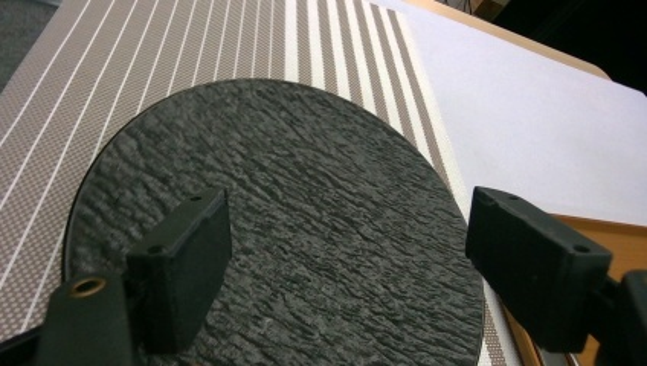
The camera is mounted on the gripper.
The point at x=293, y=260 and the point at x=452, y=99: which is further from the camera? the point at x=452, y=99
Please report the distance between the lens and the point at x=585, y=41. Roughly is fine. 128 centimeters
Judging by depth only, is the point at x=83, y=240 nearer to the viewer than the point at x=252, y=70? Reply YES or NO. YES
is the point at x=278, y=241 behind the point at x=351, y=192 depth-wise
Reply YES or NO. NO
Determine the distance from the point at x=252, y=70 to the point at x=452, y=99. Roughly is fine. 20 centimeters
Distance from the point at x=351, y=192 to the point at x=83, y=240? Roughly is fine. 13 centimeters
